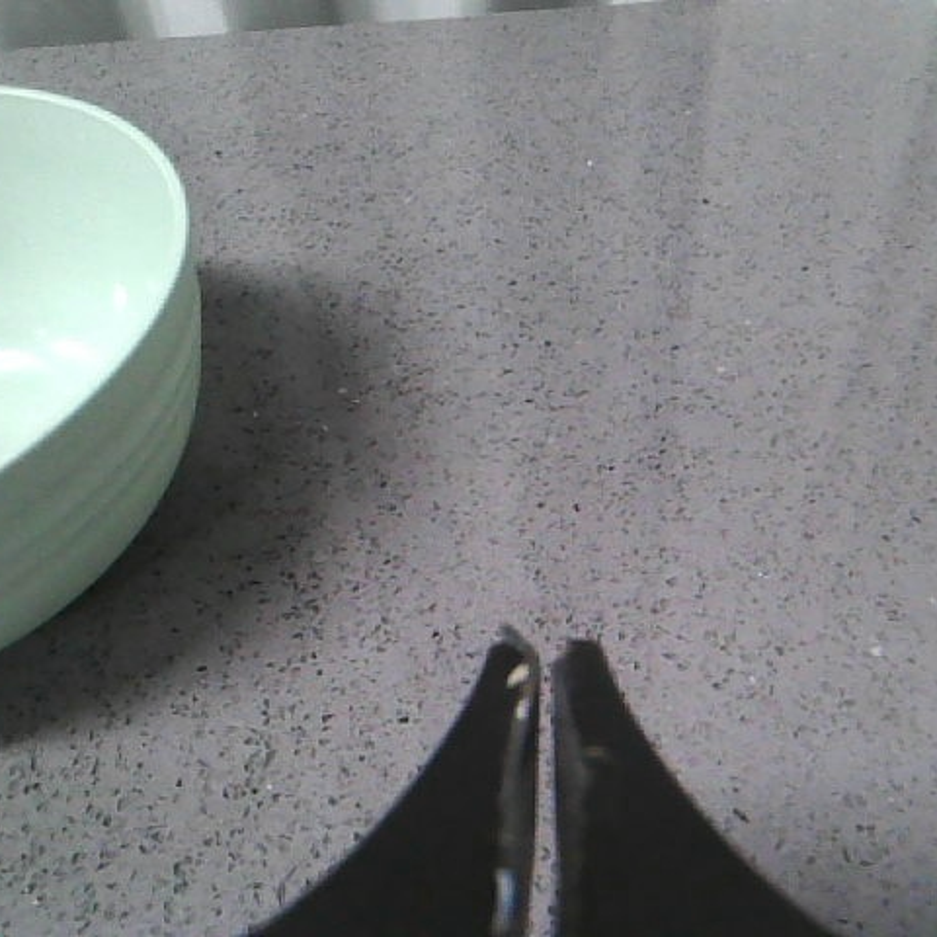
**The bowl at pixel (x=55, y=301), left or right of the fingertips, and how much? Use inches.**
6.5 inches left

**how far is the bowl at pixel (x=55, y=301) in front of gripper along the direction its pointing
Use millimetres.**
approx. 233 millimetres

